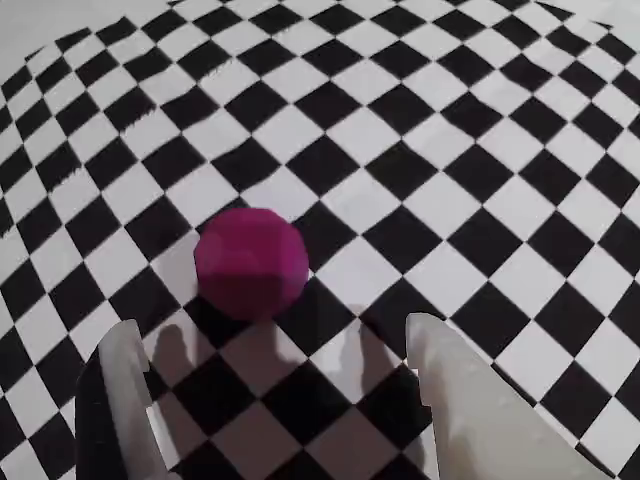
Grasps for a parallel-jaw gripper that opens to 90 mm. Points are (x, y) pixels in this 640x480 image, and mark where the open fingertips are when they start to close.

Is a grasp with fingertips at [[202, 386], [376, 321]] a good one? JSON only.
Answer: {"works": false, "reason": "misses"}

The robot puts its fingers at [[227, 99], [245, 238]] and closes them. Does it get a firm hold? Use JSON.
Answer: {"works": false, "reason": "finger_hits_object"}

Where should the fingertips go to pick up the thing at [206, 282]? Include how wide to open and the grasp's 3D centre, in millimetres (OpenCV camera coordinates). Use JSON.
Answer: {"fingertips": [[177, 313], [340, 249]], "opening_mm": 55, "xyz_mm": [-31, 14, 166]}

